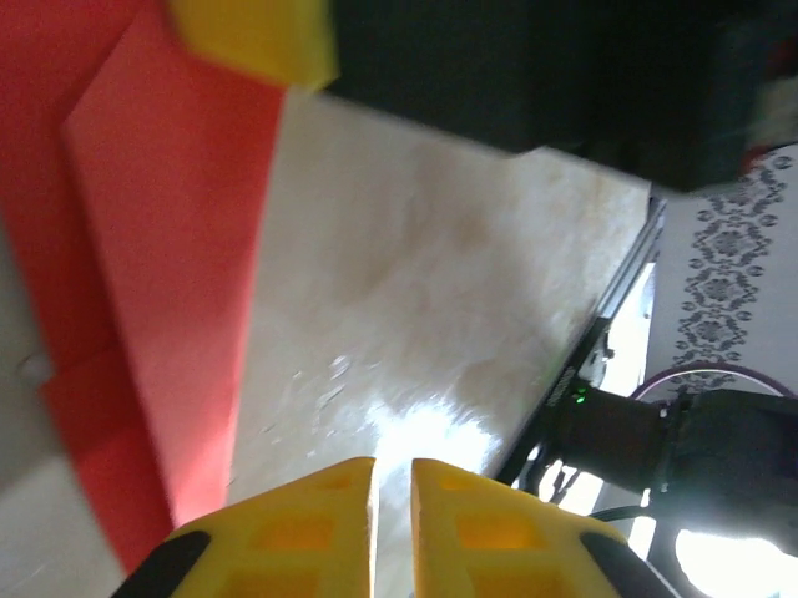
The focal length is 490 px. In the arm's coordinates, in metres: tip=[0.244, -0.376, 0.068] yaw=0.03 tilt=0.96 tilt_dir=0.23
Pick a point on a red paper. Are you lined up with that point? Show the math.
Red paper: pixel (170, 131)
Going straight down, the gripper lands at: (223, 402)
Offset right in the image ≈ -0.006 m
Offset up in the image ≈ 0.064 m
Image right, in the arm's axes = (cos(yaw), sin(yaw)) = (cos(0.03), sin(0.03)) = (1.000, 0.030)
Image up, in the arm's axes = (-sin(yaw), cos(yaw)) = (-0.030, 1.000)
Move = offset right * image right + offset up * image up = -0.006 * (1.000, 0.030) + 0.064 * (-0.030, 1.000) = (-0.008, 0.064) m
New position = tip + move = (0.244, -0.376) + (-0.008, 0.064) = (0.236, -0.312) m
Length of the move = sqrt((-0.008)^2 + 0.064^2) = 0.064 m
Lined up (within 0.02 m)? 0.064 >= 0.02, so no
